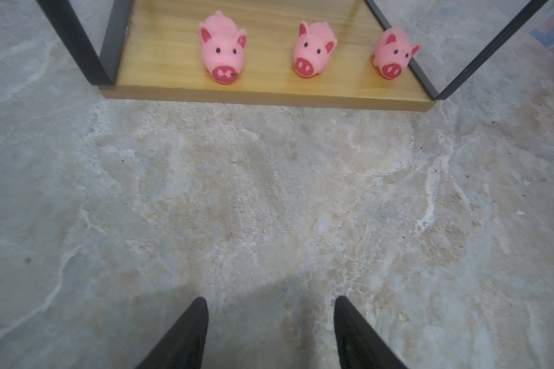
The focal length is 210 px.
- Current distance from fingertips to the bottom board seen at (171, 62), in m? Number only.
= 0.173
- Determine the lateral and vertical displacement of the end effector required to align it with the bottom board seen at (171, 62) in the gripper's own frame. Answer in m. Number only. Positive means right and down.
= [-0.074, -0.096]
